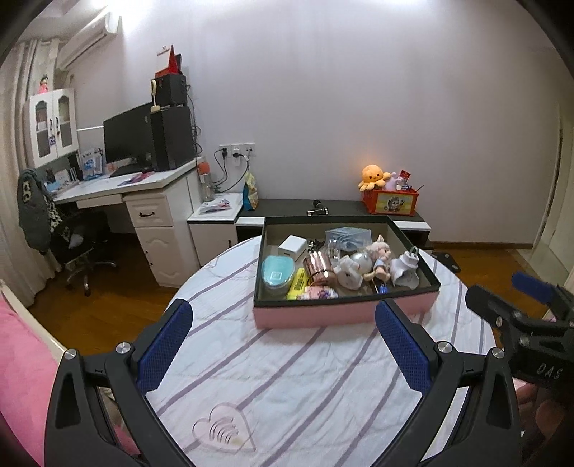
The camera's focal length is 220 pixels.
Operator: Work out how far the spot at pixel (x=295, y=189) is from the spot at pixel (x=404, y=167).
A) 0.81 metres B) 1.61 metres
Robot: A
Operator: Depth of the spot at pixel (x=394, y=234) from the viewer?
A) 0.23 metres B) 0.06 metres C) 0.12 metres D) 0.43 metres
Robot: D
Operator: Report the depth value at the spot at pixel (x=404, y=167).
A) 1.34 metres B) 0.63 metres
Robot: A
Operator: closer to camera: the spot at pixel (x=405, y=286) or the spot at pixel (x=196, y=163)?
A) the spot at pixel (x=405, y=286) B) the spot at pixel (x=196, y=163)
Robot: A
